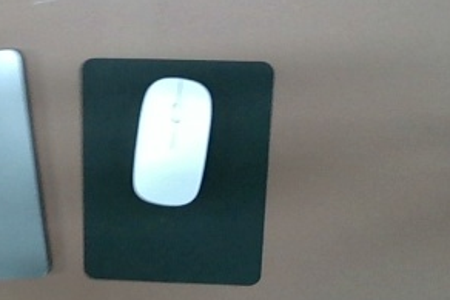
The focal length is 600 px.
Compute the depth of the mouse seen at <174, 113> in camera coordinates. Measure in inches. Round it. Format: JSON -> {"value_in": 20}
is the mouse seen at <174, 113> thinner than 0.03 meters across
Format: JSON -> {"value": false}
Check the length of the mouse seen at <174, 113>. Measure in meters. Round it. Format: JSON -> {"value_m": 0.11}
